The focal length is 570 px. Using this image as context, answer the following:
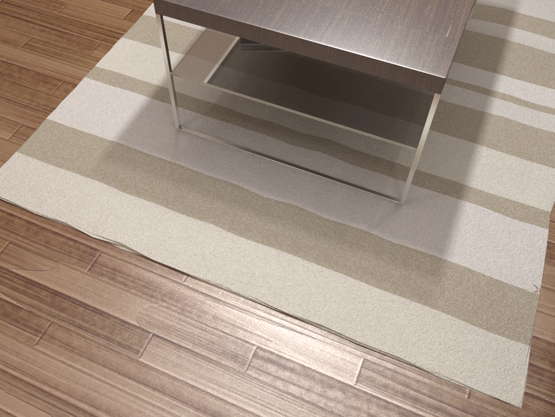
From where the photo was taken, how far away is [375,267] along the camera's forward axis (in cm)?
175

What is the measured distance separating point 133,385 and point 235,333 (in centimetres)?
31

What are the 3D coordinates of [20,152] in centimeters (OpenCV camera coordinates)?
(-91, -20, 199)

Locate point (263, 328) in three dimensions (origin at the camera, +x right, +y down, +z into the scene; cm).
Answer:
(-4, 34, 164)

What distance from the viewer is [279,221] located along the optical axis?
1.84m

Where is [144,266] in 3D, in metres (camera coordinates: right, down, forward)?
(-0.41, 0.18, 1.75)

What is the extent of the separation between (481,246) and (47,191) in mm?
1425

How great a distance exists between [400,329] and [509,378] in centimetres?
31

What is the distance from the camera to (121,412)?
4.91ft

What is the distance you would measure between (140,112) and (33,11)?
2.76 ft

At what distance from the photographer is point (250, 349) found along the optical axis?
1.60 meters

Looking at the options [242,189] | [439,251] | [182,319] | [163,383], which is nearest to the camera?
[163,383]

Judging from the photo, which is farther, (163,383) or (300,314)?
(300,314)

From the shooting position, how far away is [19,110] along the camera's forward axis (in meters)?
2.12

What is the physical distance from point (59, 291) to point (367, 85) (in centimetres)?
115

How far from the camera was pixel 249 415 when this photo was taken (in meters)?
1.50

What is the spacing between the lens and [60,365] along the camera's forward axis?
156cm

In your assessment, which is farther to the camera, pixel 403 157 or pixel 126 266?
pixel 403 157

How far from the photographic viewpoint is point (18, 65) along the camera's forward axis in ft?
7.45

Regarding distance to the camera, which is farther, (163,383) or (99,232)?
(99,232)

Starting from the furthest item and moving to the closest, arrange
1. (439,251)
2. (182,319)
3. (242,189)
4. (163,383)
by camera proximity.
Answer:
(242,189)
(439,251)
(182,319)
(163,383)

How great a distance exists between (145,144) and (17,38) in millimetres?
867

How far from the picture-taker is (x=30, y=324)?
5.35 feet
